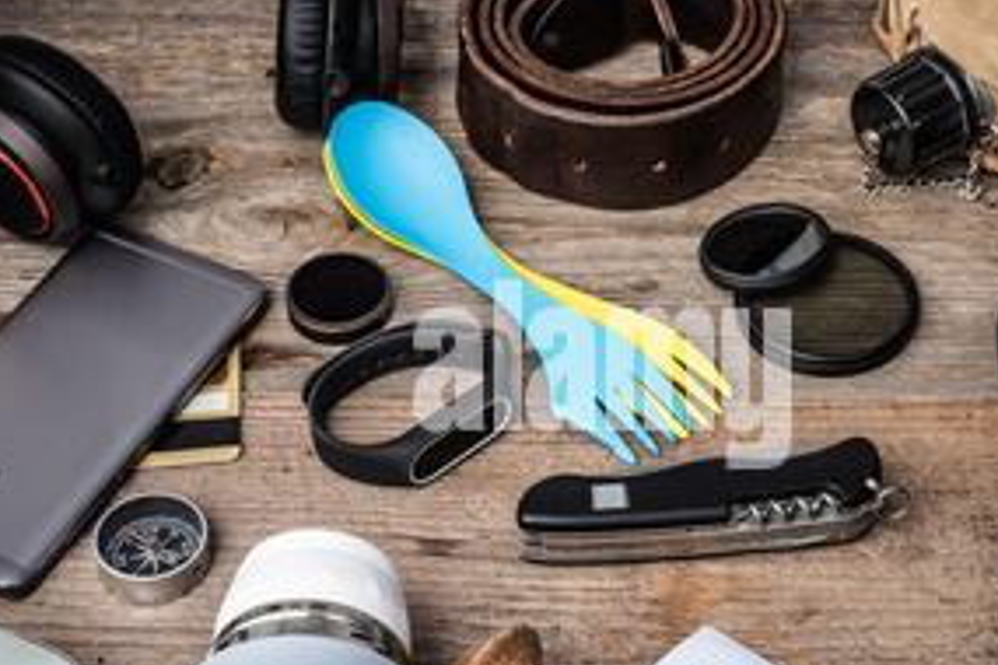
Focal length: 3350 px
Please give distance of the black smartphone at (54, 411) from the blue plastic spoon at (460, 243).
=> Somewhere around 14.1 cm.
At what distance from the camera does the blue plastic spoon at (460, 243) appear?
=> The camera is 105.7 cm from the blue plastic spoon at (460, 243).
